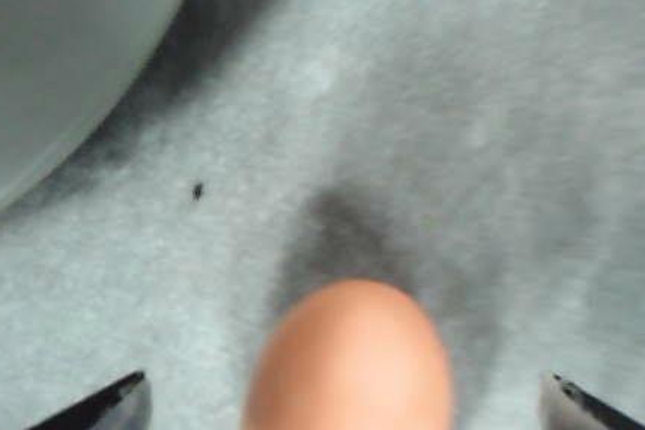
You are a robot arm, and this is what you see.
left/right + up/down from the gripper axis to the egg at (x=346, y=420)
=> 0.2 cm left and 0.1 cm down
